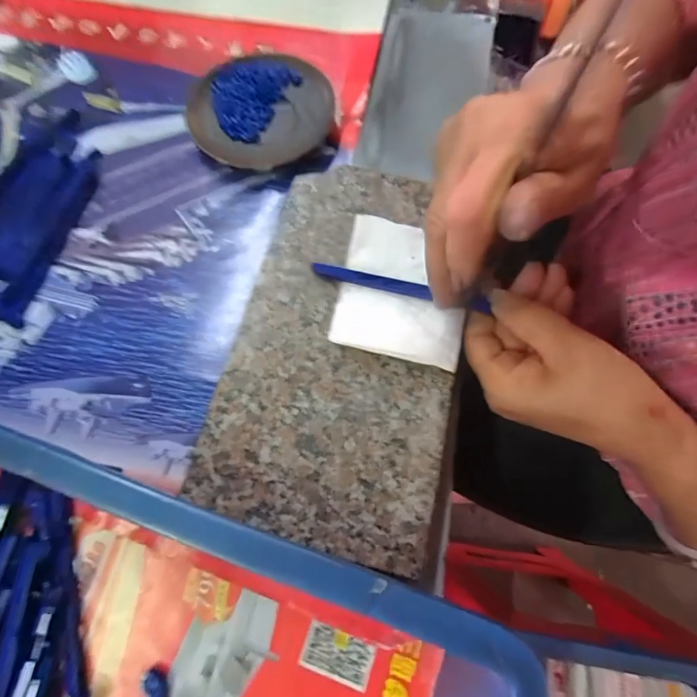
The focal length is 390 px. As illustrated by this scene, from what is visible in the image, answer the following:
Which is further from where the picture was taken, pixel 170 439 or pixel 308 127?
pixel 308 127

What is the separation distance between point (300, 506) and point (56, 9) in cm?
49.4

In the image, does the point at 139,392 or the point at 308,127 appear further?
the point at 308,127

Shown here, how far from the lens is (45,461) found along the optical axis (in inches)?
6.40

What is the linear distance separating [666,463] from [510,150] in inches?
7.01

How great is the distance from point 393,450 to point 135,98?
1.158ft

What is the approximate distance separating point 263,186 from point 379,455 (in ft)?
0.72

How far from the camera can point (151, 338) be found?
26.3 cm

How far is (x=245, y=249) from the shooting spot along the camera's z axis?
0.28 m

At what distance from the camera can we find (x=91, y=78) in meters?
0.34

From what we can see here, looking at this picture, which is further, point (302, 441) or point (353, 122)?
point (353, 122)

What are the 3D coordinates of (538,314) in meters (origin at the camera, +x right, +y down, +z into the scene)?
(0.105, -0.019, 0.215)

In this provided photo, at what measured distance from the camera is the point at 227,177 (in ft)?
0.99

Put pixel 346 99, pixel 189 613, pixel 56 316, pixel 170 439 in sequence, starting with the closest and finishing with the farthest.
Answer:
pixel 189 613 < pixel 170 439 < pixel 56 316 < pixel 346 99

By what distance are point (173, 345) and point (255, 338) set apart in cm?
6.5

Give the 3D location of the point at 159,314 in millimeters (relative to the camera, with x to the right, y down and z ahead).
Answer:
(-129, -23, 268)

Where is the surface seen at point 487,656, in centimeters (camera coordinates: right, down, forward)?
(5.0, 11.1, 14.2)

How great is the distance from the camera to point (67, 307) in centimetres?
26.9

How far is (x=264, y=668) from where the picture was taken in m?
0.20

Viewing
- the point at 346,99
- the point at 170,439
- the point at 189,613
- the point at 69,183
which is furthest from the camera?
the point at 346,99

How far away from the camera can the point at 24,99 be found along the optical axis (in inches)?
12.93

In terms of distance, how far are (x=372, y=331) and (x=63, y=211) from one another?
0.824 feet

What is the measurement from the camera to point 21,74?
0.34 meters
